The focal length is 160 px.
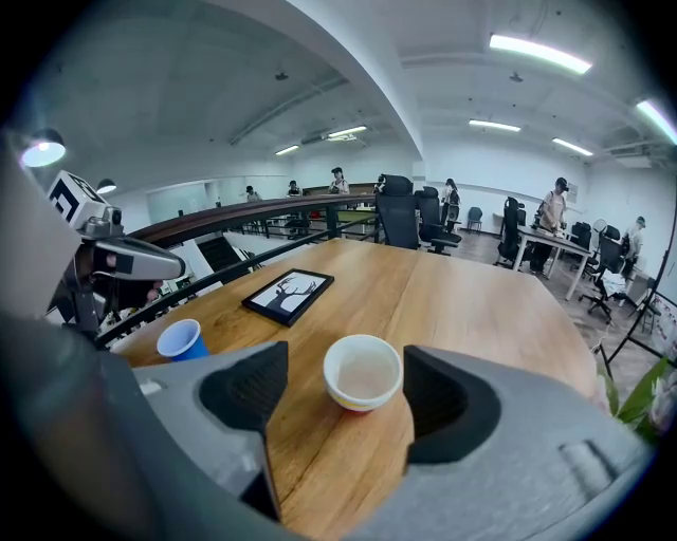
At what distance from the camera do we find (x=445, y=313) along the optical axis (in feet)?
1.02

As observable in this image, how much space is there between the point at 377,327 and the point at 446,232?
2.54 m

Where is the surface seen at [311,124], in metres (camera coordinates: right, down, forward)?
(-0.964, -4.326, 3.910)

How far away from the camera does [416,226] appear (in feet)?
4.39

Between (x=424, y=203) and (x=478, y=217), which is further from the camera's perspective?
(x=478, y=217)

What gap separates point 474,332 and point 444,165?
561.4 cm

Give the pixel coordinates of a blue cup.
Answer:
(182, 340)

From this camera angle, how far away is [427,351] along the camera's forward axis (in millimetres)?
74

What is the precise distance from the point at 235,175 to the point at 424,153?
652.4cm

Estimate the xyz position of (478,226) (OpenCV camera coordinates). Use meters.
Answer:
(4.260, -1.200, 4.052)

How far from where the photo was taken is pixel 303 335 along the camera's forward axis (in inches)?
10.86

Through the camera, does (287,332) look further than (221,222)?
No

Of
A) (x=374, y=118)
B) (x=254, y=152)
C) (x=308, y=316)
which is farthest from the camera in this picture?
(x=254, y=152)

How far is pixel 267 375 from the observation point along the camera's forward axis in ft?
0.20

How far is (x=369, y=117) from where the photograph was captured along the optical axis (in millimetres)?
3504

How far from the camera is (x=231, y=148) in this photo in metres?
4.30

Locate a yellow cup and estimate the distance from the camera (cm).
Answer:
[364, 372], 15.4 cm

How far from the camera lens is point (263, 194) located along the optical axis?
5636 mm

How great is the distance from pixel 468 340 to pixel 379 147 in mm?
6064
